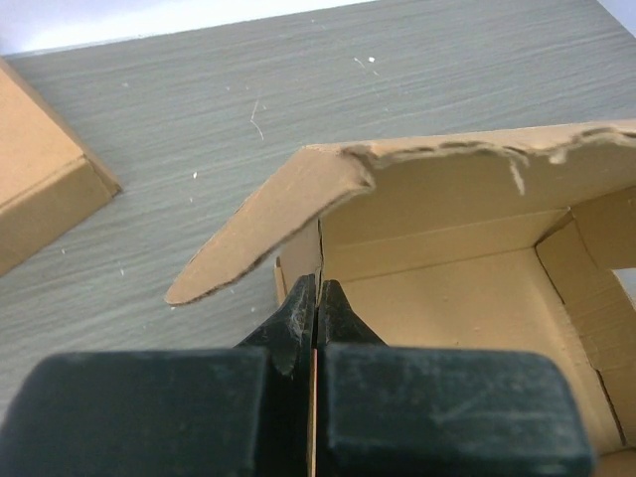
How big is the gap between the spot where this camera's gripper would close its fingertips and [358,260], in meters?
0.147

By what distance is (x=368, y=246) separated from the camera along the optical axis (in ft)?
0.898

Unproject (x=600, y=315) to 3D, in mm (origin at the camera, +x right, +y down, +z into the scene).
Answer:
(230, 61, 313)

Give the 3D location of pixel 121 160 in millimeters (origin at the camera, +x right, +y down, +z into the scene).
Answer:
(-191, -78, 376)

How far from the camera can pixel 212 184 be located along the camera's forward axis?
0.374 metres

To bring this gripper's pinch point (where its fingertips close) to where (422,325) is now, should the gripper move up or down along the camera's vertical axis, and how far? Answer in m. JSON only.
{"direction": "down", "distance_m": 0.054}

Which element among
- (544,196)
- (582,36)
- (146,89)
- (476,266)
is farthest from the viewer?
(582,36)

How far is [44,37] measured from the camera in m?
0.432

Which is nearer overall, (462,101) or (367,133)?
(367,133)

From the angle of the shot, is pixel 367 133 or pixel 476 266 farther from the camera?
pixel 367 133

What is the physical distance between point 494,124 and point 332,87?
0.191 meters

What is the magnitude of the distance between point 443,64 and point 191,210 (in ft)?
1.167

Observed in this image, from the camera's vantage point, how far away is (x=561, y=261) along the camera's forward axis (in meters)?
0.333

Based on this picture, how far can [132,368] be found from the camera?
0.034 meters

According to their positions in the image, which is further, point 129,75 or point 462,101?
point 462,101

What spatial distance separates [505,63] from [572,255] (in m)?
0.297

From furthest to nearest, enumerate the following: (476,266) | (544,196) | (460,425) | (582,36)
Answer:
(582,36)
(476,266)
(544,196)
(460,425)

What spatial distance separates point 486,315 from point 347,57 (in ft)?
1.105

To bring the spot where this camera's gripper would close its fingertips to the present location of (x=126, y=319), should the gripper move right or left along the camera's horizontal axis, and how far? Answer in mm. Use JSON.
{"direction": "left", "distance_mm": 152}

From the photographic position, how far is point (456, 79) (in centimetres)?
47.2

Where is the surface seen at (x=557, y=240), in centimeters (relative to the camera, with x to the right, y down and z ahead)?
(20.5, 0.0, 33.1)

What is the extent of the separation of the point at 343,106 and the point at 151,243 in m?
0.250

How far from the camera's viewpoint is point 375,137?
0.419 m

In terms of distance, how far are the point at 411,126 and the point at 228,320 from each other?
284mm

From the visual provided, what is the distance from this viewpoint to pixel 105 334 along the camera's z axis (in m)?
0.305

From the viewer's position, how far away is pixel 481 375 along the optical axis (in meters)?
0.033

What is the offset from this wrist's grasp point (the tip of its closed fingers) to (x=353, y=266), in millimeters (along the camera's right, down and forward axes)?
(29, 3, 152)
